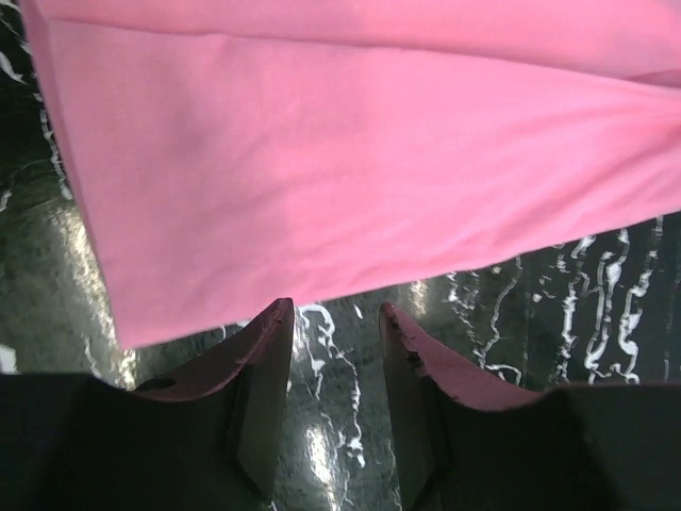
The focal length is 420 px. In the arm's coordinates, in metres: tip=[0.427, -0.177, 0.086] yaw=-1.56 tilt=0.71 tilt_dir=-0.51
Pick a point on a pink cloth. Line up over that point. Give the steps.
Pink cloth: pixel (263, 149)
Going straight down, the gripper lands at: (282, 261)
Offset right in the image ≈ -0.008 m
Offset up in the image ≈ 0.056 m
Image right, in the arm's axes = (cos(yaw), sin(yaw)) = (cos(-1.56), sin(-1.56)) = (0.011, -1.000)
Image up, in the arm's axes = (-sin(yaw), cos(yaw)) = (1.000, 0.011)
Move = offset right × image right + offset up × image up = -0.008 × (0.011, -1.000) + 0.056 × (1.000, 0.011) = (0.056, 0.009) m
New position = tip + move = (0.427, -0.177) + (0.056, 0.009) = (0.483, -0.168) m
Length of the move = √(0.056² + 0.009²) = 0.057 m
Already lined up (within 0.02 m)? 0.057 ≥ 0.02, so no
